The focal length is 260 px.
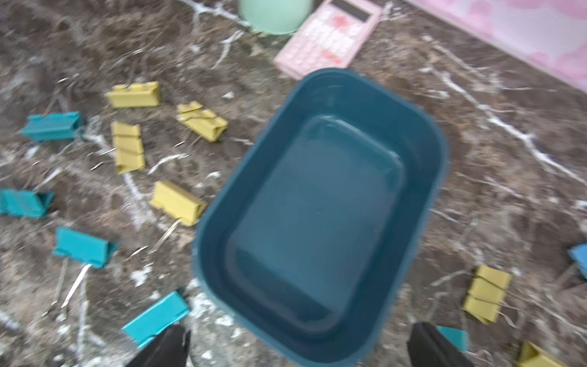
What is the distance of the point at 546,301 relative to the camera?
0.277 metres

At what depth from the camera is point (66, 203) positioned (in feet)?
0.914

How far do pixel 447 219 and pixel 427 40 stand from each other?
25.4cm

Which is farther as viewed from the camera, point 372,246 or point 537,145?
point 537,145

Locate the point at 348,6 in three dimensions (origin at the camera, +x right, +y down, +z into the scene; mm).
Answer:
(79, -236, 381)

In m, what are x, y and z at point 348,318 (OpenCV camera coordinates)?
(0.053, 0.123, 0.250)

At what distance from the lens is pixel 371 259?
10.67 inches

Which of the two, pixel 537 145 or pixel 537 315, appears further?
pixel 537 145

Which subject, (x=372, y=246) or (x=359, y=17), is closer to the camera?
(x=372, y=246)

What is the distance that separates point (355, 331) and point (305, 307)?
0.053 m

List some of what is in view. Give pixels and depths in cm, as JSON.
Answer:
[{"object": "storage box", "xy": [313, 216], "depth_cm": 28.7}]

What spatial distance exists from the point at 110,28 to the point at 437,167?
0.440 meters

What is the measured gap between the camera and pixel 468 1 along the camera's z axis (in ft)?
1.376

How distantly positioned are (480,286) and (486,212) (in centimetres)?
8.5

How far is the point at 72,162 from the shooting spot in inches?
11.57

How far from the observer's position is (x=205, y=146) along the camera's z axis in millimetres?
311

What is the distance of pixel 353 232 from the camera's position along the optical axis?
0.932 ft

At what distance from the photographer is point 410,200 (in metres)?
0.272
